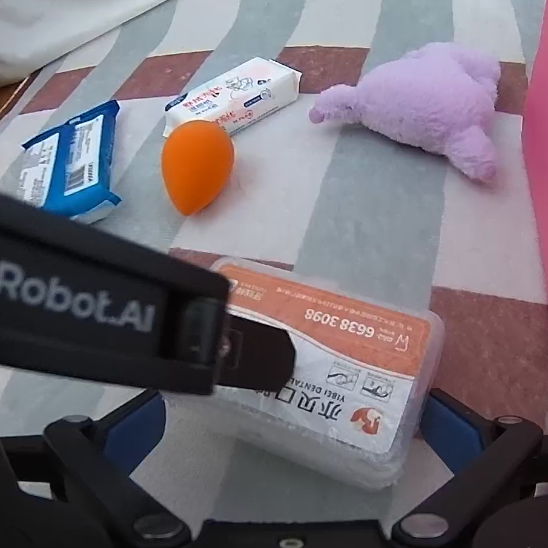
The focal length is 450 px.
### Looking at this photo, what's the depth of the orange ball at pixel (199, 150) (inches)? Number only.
8.6

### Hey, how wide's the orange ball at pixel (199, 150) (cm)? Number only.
3.9

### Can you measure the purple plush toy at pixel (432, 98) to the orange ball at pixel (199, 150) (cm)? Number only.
12.2

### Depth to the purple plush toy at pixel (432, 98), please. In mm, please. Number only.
207

